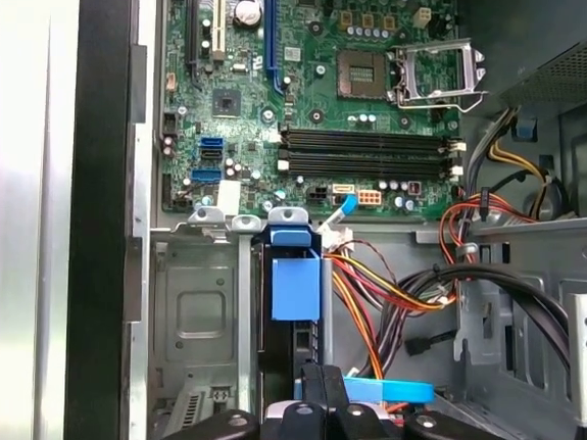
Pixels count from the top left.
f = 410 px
The disk seen at (295,301) appears at a camera distance of 17.1 cm.
The offset in depth of point (411,14) relative to point (223,413) is 24.3 cm.
The camera sees point (466,293) at a depth of 28.9 cm.
The depth of point (449,164) is 32.3 cm.
The depth of point (239,378) is 16.9 cm.
The estimated distance from the disk seen at (295,301) to point (449,164) is 21.2 cm.
Taking depth into account, point (223,413) and point (105,336) are 6.4 cm apart.
From the lens, point (81,68) is about 15.1 cm away.
